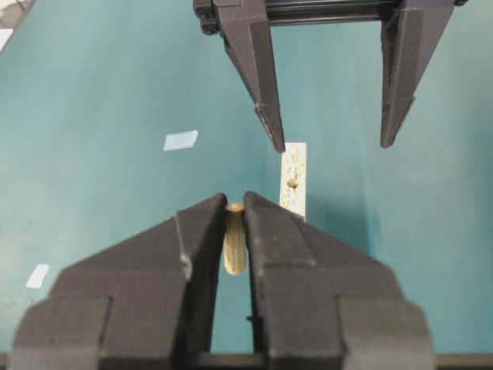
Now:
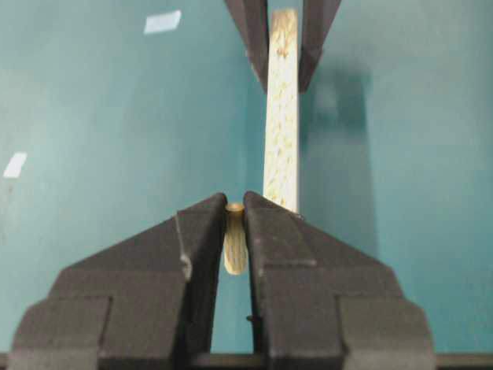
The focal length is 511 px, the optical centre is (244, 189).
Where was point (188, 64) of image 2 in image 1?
[203, 183]
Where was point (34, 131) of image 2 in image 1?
[57, 242]
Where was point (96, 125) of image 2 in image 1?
[115, 239]
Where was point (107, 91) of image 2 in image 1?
[127, 206]
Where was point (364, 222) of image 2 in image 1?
hidden
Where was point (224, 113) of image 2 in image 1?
hidden
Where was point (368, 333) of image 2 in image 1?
on the gripper
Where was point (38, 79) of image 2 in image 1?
[63, 191]
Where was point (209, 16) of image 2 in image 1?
[224, 136]
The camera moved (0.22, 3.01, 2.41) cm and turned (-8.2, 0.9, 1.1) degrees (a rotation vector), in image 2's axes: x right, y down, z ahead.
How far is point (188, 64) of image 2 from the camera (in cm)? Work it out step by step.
Same point in image 1: (203, 183)
Lens distortion: small
With the camera's turn undone = (203, 183) rotated by (8.2, -0.9, -1.1) degrees = (194, 110)
Disparity in y = 110 − 64 = 46 px
Pixels from centre = 110 − 189 = -79 px
Depth = (focal length × move down − pixels from centre × move ahead) / disparity = (511 × 3.01 − (-79) × 2.41) / 46 = (1538.11 − (-190.39)) / 46 = 1728.5 / 46 = 37.6 cm
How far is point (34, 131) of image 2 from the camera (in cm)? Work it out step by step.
Same point in image 1: (57, 242)
Lens distortion: small
With the camera's turn undone = (57, 242) rotated by (8.2, -0.9, -1.1) degrees = (49, 172)
Disparity in y = 172 − 131 = 41 px
Pixels from centre = 172 − 189 = -17 px
Depth = (focal length × move down − pixels from centre × move ahead) / disparity = (511 × 3.01 − (-17) × 2.41) / 41 = (1538.11 − (-40.97)) / 41 = 1579.08 / 41 = 38.5 cm
